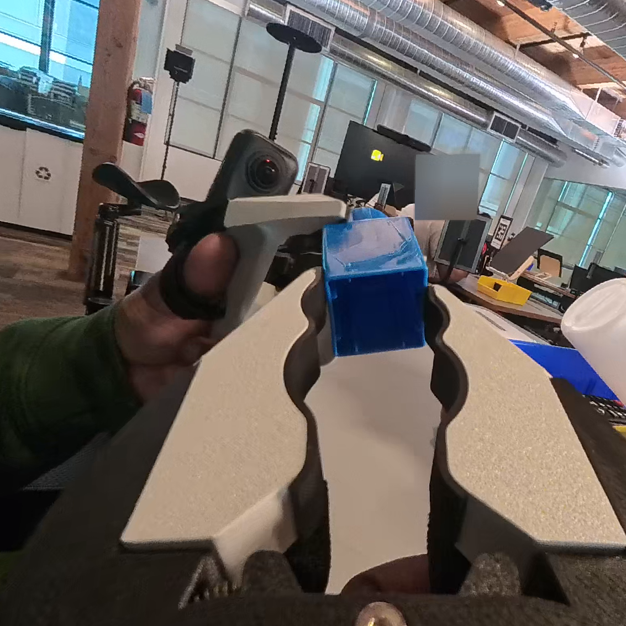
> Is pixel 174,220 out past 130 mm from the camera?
yes
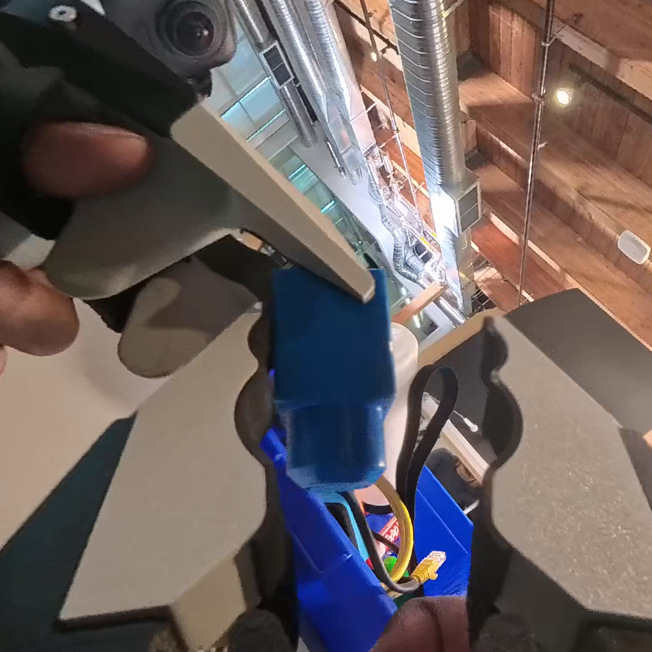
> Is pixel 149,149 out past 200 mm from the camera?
no
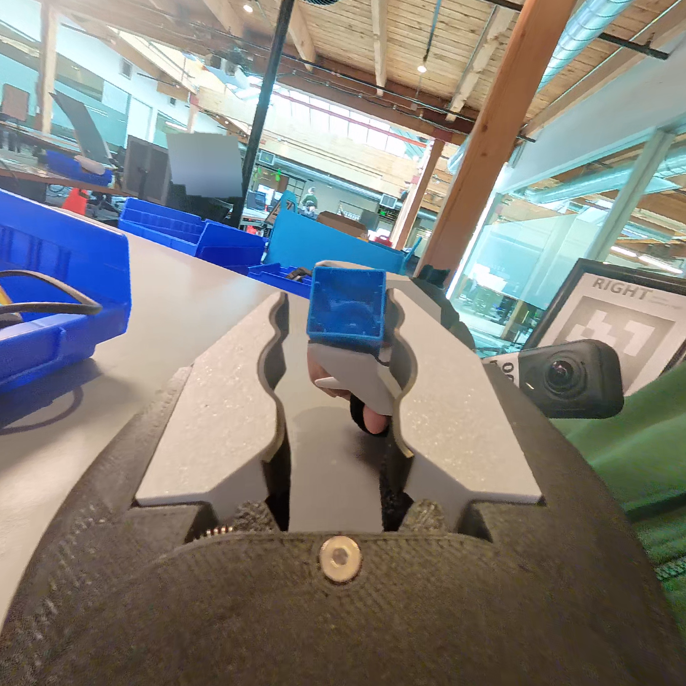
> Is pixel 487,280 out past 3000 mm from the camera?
yes
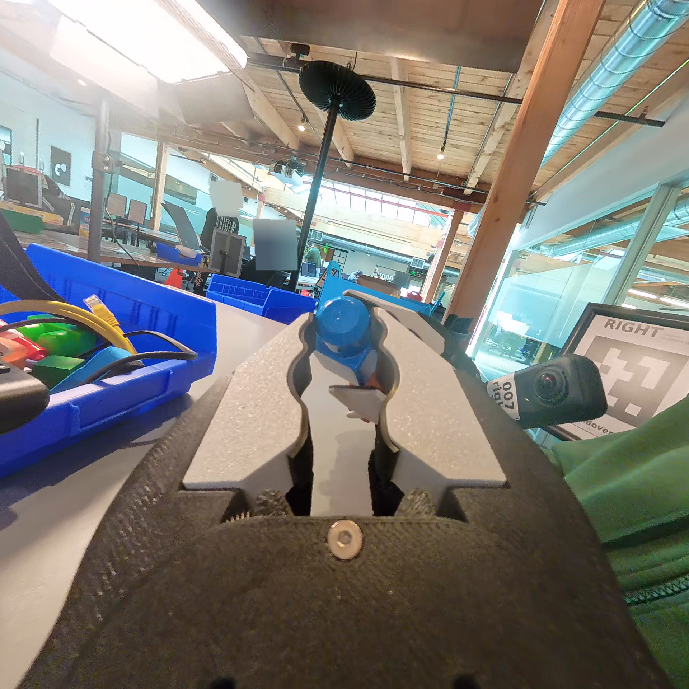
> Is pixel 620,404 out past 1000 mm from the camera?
no
